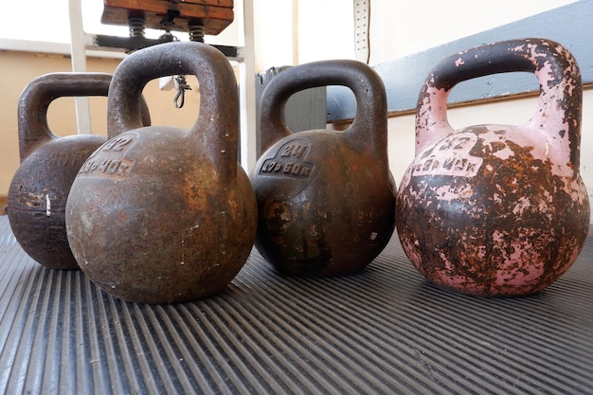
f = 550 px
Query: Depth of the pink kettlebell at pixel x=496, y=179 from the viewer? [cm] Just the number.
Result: 56.3
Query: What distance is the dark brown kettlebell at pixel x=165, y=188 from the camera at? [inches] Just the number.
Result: 21.5
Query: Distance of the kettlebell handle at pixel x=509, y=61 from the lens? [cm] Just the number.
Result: 61.2
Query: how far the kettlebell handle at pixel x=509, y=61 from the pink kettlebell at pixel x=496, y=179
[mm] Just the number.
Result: 146
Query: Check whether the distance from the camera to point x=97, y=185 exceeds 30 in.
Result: No
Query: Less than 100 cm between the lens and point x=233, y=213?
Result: Yes
